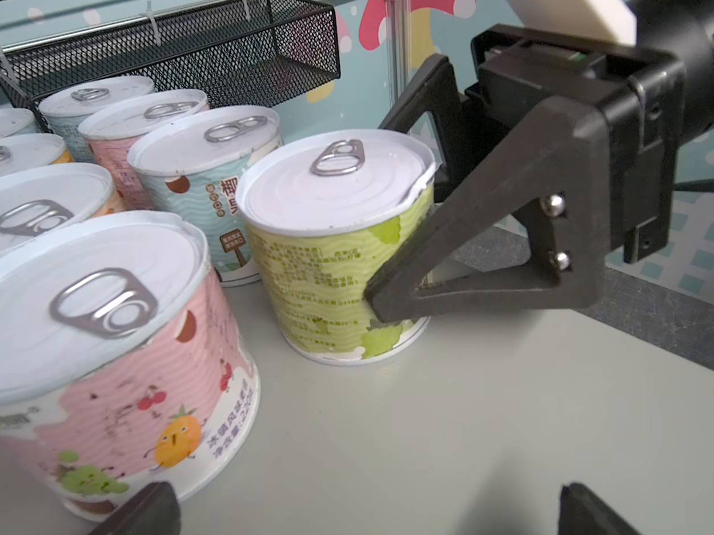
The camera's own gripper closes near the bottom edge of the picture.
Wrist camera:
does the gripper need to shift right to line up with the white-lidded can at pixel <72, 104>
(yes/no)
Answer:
no
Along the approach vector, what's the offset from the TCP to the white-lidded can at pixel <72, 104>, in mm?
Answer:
234 mm
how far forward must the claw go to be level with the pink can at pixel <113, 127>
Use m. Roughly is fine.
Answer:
0.18 m
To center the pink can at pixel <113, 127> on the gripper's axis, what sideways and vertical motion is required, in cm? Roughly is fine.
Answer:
left: 14 cm, up: 7 cm
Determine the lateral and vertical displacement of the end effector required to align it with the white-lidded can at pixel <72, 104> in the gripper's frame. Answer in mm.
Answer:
left: 200 mm, up: 75 mm
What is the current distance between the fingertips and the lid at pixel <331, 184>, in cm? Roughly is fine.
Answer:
10 cm
